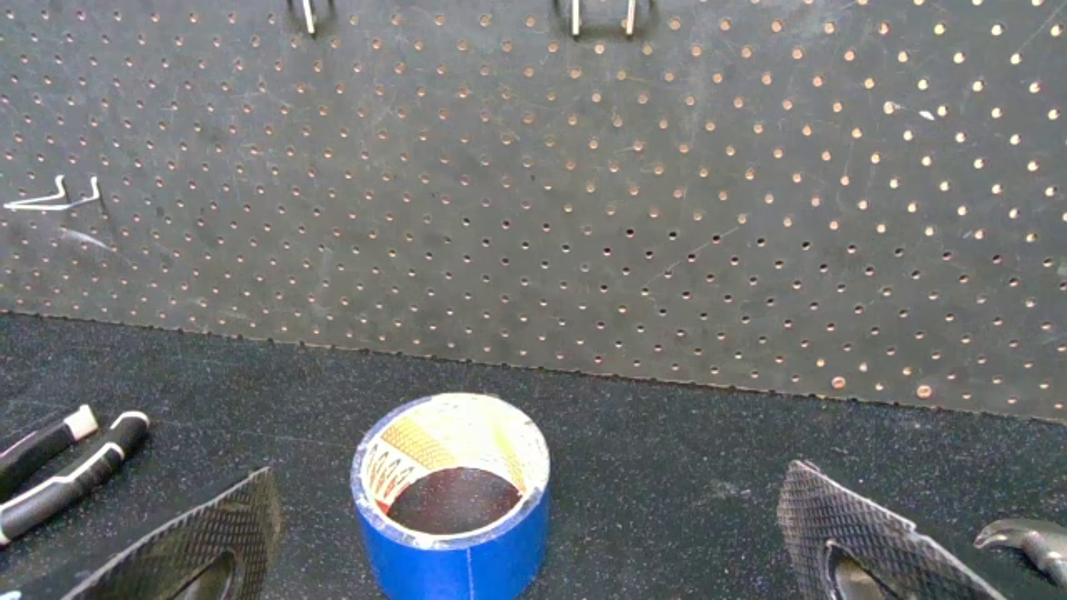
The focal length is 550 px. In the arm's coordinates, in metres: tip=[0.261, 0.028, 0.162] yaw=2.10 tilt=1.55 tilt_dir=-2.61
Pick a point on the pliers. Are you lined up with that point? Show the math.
Pliers: pixel (60, 490)
Where the gripper would land if it went straight down: below the picture
Error right in the picture ≈ -0.237 m
Error up in the picture ≈ 0.116 m
Picture right, in the arm's axes = (cos(yaw), sin(yaw)) = (cos(2.10), sin(2.10)) = (-0.505, 0.863)
Picture up, in the arm's axes = (-sin(yaw), cos(yaw)) = (-0.863, -0.505)
Move = error right · picture right + error up · picture up = -0.237 · (-0.505, 0.863) + 0.116 · (-0.863, -0.505) = (0.020, -0.263) m
Target = tip + move = (0.261, 0.028) + (0.020, -0.263) = (0.281, -0.235) m
Length of the move = √(0.020² + (-0.263)²) = 0.264 m
Lined up (within 0.02 m)? 0.264 ≥ 0.02, so no
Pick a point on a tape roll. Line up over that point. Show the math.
Tape roll: pixel (450, 464)
Where the gripper would land if it went straight down: below the picture
Error right in the picture ≈ -0.042 m
Error up in the picture ≈ 0.138 m
Picture right, in the arm's axes = (cos(yaw), sin(yaw)) = (cos(2.10), sin(2.10)) = (-0.505, 0.863)
Picture up, in the arm's axes = (-sin(yaw), cos(yaw)) = (-0.863, -0.505)
Move = error right · picture right + error up · picture up = -0.042 · (-0.505, 0.863) + 0.138 · (-0.863, -0.505) = (-0.098, -0.106) m
Target = tip + move = (0.261, 0.028) + (-0.098, -0.106) = (0.163, -0.078) m
Length of the move = √((-0.098)² + (-0.106)²) = 0.144 m
Lined up to begin with (within 0.02 m)? 0.144 ≥ 0.02, so no
